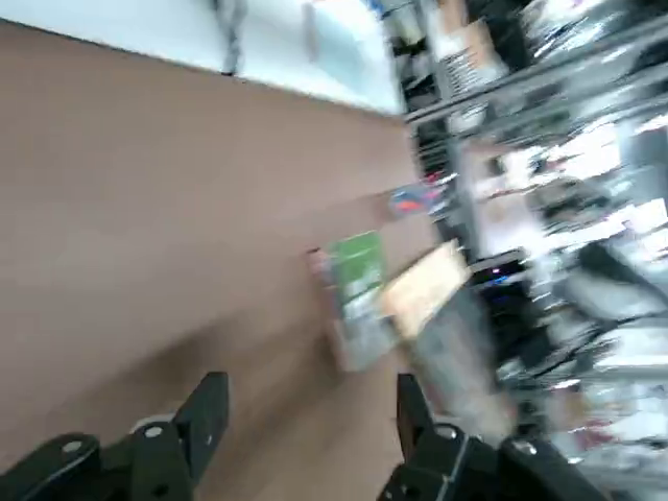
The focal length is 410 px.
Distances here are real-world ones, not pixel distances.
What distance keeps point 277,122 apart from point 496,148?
71.07 inches

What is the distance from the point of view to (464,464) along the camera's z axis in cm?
9.3

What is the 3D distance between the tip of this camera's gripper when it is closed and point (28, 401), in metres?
0.324

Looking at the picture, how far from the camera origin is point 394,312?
32.37 inches

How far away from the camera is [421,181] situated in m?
1.095

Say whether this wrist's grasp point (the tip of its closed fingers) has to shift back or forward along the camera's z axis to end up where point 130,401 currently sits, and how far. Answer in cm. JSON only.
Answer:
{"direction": "forward", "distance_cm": 25.6}

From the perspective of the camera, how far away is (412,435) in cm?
11.0

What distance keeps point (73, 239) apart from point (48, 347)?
10.3 cm

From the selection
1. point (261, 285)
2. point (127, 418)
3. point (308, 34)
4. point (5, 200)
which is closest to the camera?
point (5, 200)

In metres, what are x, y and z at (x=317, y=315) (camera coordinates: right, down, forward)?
(-0.030, 0.100, 0.685)

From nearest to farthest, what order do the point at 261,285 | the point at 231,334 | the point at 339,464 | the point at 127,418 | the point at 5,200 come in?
1. the point at 5,200
2. the point at 127,418
3. the point at 231,334
4. the point at 261,285
5. the point at 339,464

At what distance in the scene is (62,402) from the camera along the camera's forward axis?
0.362 m

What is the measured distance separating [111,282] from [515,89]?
1.096 m

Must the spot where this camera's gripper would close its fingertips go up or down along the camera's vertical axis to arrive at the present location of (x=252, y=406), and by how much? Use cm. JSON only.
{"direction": "down", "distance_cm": 15.0}

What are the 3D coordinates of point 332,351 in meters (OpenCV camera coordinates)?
(-0.006, 0.164, 0.702)

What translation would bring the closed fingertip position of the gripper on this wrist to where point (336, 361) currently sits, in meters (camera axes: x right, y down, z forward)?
(0.010, 0.133, 0.549)

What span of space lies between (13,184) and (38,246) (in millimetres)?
59

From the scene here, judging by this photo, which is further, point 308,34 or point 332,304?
point 308,34

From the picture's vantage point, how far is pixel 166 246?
1.551ft

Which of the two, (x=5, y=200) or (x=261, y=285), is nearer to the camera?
(x=5, y=200)

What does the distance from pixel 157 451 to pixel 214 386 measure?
0.037 meters

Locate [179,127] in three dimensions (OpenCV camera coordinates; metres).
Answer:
(-0.200, -0.164, 0.513)

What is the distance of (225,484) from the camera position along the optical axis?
0.486 metres

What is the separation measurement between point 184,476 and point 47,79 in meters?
0.458

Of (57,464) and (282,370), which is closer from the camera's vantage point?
(57,464)

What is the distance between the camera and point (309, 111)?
762mm

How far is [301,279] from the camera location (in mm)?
664
